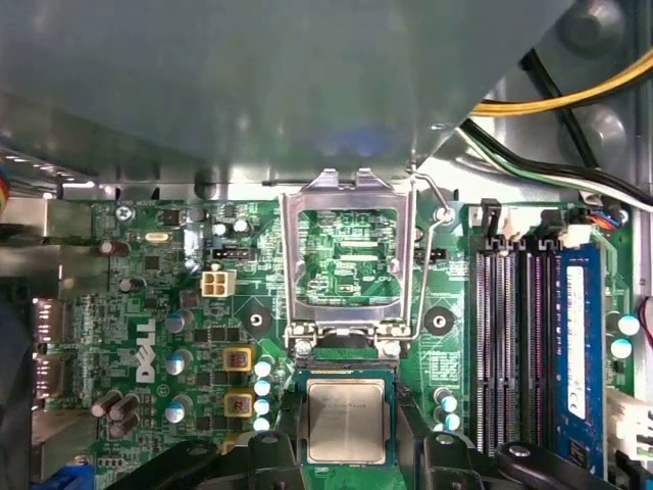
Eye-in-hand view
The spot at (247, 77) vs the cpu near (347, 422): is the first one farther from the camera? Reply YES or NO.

NO.

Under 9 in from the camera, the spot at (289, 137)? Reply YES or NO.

YES.

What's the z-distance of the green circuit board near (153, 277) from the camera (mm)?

The depth is 169 mm.

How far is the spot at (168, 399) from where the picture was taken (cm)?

The depth is 16.8 cm.

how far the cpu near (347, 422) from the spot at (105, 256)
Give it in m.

Roughly 0.120 m in a straight line.

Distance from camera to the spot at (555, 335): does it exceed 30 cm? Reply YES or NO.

NO.

